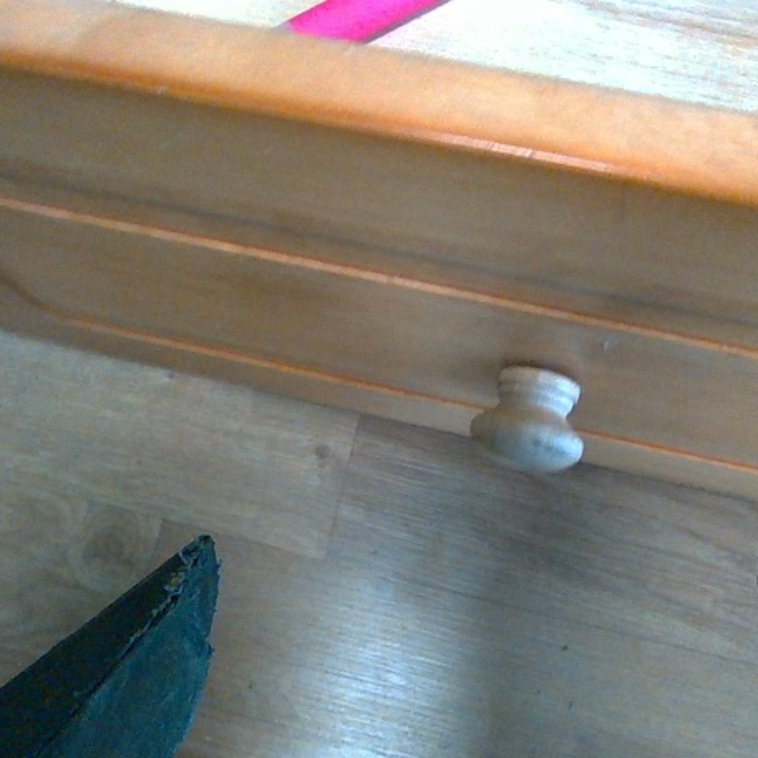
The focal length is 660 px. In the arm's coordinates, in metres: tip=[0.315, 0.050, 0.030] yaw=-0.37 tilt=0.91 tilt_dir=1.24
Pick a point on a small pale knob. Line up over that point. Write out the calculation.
Small pale knob: pixel (526, 432)
Going straight down, the gripper lands at: (453, 644)
Gap right in the image ≈ 0.013 m
Gap up in the image ≈ 0.030 m
Image right, in the arm's axes = (cos(yaw), sin(yaw)) = (cos(-0.37), sin(-0.37)) = (0.932, -0.362)
Image up, in the arm's axes = (-sin(yaw), cos(yaw)) = (0.362, 0.932)
Move = gap right * image right + gap up * image up = 0.013 * (0.932, -0.362) + 0.030 * (0.362, 0.932) = (0.023, 0.023) m
New position = tip + move = (0.315, 0.050) + (0.023, 0.023) = (0.338, 0.073) m
Distance to move = sqrt(0.023^2 + 0.023^2) = 0.033 m
Lined up to begin with (within 0.02 m)? 0.033 >= 0.02, so no
